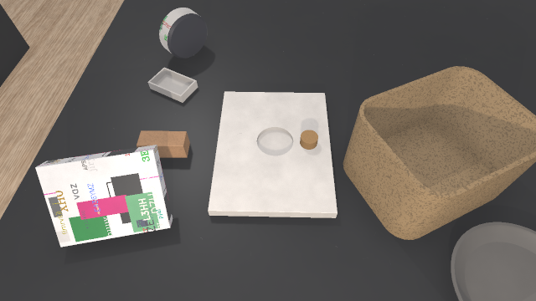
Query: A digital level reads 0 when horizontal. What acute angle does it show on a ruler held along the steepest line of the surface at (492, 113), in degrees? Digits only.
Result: 90
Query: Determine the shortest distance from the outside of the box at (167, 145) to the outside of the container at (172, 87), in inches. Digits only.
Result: 3.4
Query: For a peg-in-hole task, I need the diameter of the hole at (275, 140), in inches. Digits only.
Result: 2.1
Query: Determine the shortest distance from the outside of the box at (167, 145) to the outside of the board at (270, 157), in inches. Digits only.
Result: 1.8
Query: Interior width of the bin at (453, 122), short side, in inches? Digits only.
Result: 5.6
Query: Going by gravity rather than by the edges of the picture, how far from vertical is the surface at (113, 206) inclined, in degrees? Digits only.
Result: 39
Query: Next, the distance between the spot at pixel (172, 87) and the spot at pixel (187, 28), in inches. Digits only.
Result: 4.2
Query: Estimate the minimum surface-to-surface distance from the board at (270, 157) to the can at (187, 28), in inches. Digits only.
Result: 4.9
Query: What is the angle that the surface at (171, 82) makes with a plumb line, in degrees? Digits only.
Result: 89
